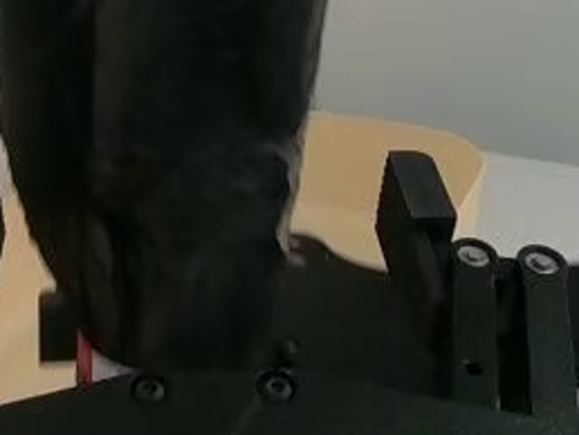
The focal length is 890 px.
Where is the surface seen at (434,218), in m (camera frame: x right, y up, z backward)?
(0.027, 0.000, -0.175)

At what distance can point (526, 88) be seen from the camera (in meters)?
0.786

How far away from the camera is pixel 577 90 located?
770 millimetres

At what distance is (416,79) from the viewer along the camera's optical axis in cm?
82.1

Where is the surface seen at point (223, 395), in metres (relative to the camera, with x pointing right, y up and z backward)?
(-0.010, -0.026, -0.134)

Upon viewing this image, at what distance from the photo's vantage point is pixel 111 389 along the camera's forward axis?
0.134 meters

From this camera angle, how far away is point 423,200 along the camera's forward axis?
17.4 centimetres

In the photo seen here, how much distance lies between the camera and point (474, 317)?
0.497ft

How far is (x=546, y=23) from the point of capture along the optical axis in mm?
755

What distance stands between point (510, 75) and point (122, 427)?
0.708 meters

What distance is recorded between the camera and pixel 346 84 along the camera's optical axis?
2.771 feet

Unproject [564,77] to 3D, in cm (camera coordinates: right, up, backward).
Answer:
(22.8, 12.0, -77.0)

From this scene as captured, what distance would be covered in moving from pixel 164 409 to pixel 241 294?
42 mm

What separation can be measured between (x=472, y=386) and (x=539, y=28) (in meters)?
0.660

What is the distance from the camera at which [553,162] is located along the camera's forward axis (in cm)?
79.9

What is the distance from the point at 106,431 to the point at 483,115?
72.3 centimetres
